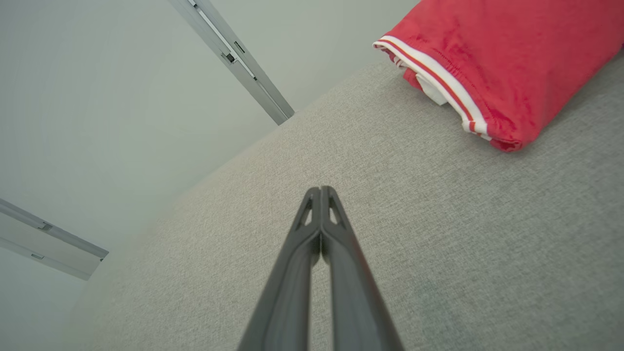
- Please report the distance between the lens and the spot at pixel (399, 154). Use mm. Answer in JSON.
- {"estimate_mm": 219}
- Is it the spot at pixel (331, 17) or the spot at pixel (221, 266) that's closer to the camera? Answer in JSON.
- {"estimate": "spot at pixel (221, 266)"}
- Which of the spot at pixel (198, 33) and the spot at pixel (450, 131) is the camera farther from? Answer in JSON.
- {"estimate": "spot at pixel (198, 33)"}
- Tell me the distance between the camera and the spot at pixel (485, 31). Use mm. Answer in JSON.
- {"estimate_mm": 181}
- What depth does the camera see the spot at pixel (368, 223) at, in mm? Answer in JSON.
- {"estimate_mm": 193}
